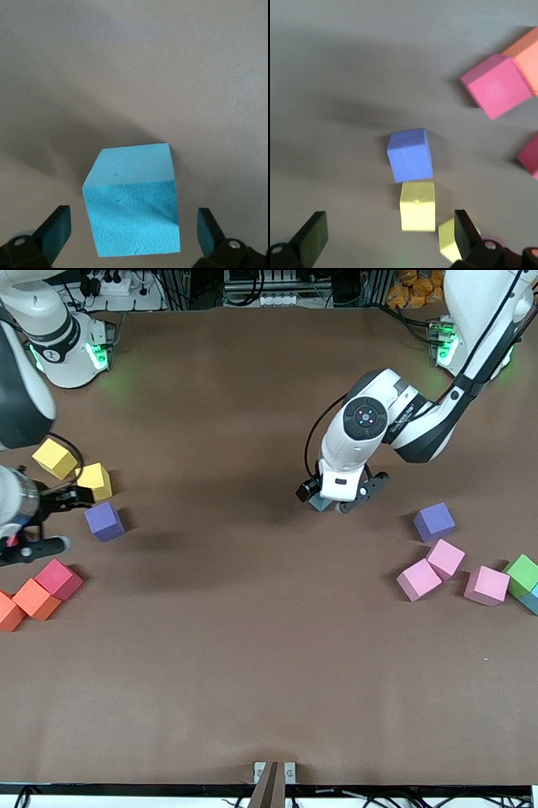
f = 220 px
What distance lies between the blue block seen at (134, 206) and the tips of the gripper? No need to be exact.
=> approx. 33 mm
